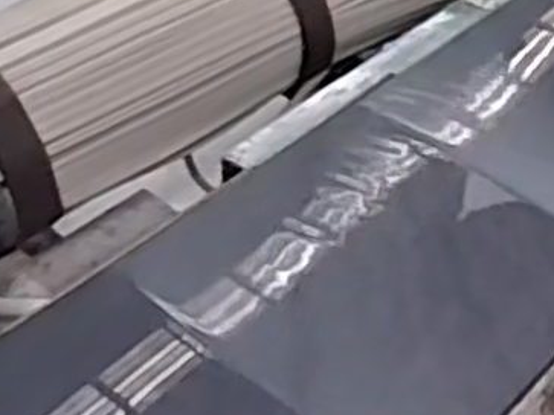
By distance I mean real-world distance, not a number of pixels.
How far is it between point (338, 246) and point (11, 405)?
294 mm

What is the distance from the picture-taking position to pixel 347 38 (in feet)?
4.126

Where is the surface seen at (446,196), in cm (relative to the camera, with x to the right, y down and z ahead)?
(15.0, -1.0, 93.1)

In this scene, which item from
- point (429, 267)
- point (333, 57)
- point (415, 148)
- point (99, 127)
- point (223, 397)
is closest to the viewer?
point (223, 397)

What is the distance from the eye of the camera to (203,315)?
2.702 feet

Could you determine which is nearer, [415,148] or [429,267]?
[429,267]

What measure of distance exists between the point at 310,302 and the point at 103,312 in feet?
0.530

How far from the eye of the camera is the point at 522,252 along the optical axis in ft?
2.852

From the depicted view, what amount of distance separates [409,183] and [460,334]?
179 millimetres

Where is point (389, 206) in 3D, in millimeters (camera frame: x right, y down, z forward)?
(99, -1, 925)

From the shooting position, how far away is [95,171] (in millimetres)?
1163

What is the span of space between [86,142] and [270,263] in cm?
35.3

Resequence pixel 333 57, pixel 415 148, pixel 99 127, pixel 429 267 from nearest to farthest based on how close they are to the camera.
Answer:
pixel 429 267 < pixel 415 148 < pixel 99 127 < pixel 333 57

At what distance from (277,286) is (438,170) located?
204mm

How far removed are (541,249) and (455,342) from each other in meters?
0.125

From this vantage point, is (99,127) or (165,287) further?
(99,127)

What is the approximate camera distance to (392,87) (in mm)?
1034

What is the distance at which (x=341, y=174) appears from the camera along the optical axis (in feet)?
3.090

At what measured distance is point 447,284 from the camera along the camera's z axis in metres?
0.851

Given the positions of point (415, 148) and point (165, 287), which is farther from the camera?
point (415, 148)

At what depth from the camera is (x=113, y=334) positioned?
796mm

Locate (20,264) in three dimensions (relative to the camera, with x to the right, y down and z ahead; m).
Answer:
(-0.286, 0.063, 1.196)

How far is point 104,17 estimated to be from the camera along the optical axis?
1187 mm
